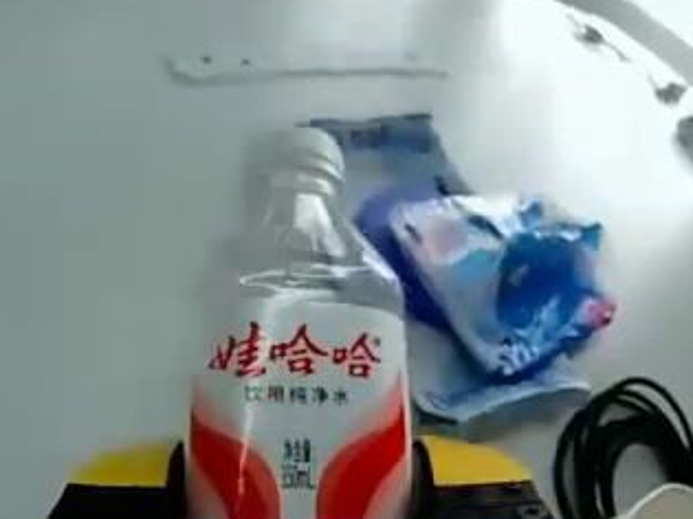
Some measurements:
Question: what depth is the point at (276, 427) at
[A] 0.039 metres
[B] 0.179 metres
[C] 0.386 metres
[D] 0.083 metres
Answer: [D] 0.083 metres

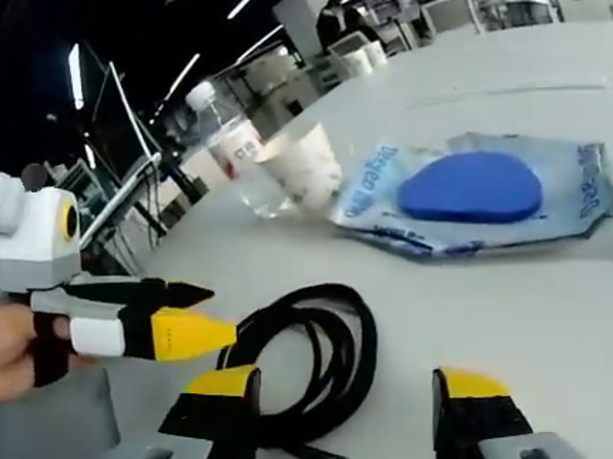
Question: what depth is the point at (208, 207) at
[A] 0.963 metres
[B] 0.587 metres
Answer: [B] 0.587 metres

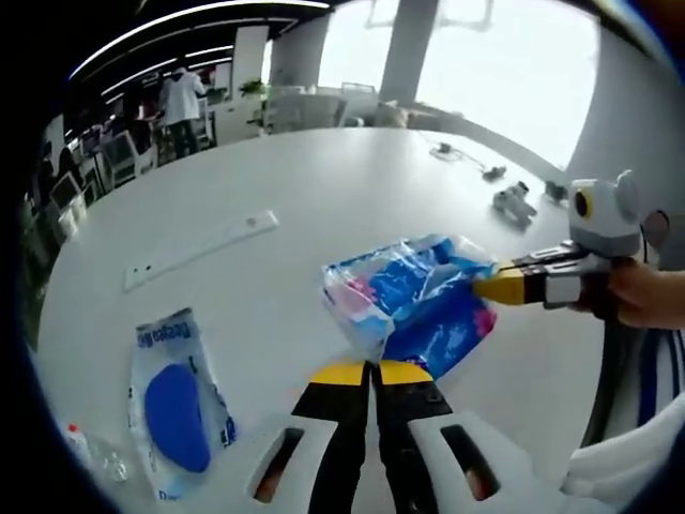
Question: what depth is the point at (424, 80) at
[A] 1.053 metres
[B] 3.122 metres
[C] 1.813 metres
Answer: [C] 1.813 metres

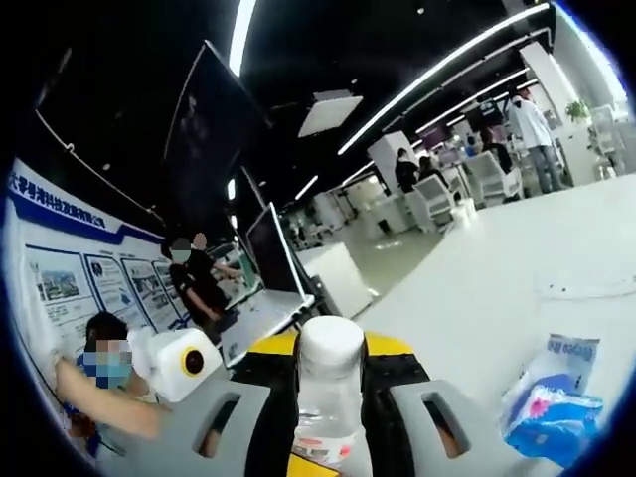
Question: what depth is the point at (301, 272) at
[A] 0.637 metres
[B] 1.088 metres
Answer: [A] 0.637 metres

